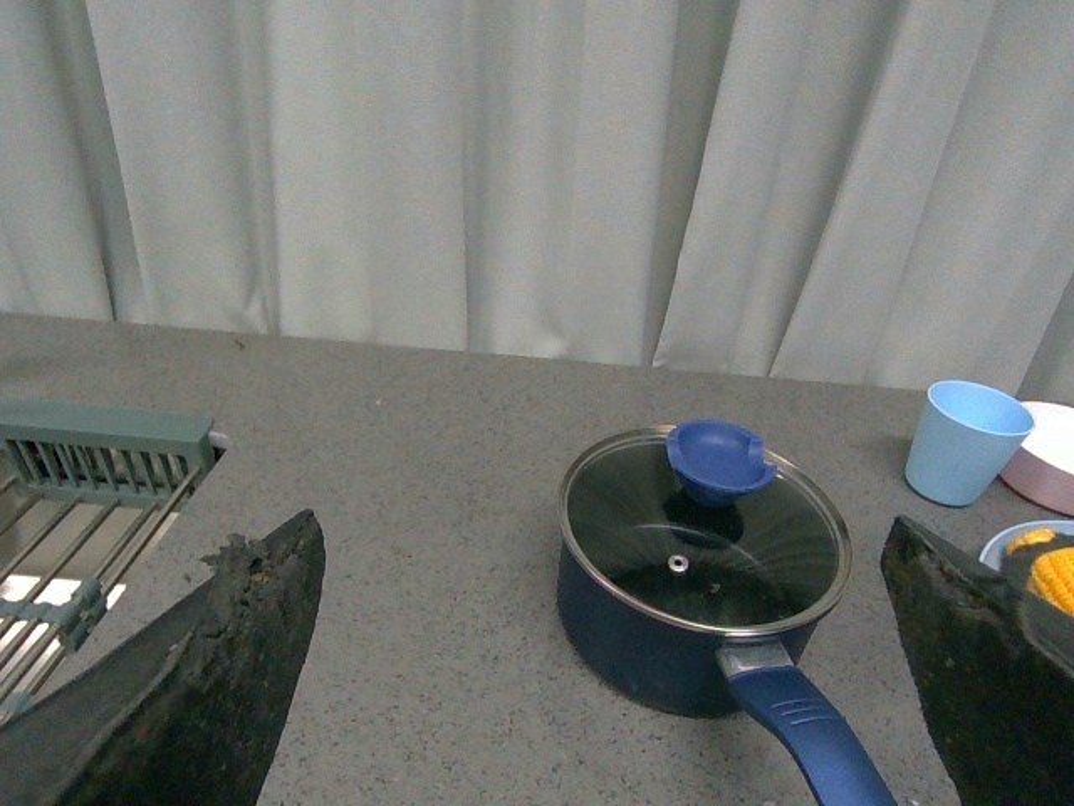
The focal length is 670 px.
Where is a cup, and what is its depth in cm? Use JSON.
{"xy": [970, 427], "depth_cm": 50.5}
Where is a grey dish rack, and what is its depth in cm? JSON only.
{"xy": [94, 479], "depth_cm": 61.0}
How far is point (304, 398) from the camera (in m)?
0.62
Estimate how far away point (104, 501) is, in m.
0.61
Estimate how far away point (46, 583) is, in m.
0.53
